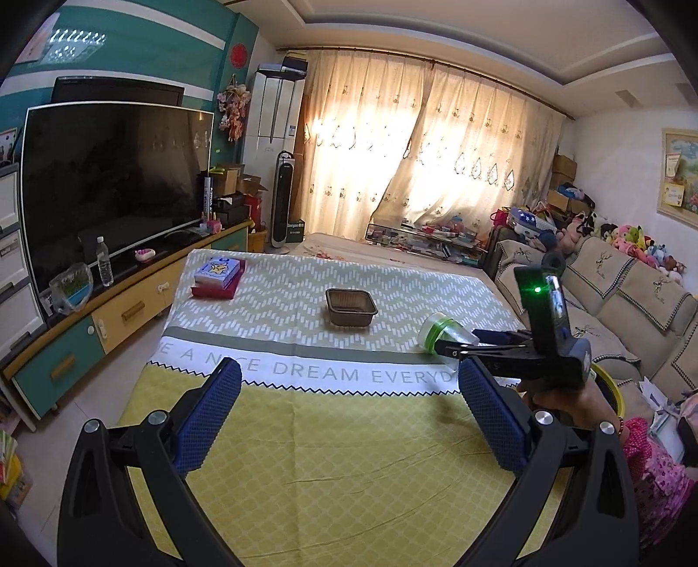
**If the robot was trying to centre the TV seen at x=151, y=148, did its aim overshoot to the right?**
Yes.

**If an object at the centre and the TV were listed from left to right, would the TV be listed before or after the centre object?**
Before.

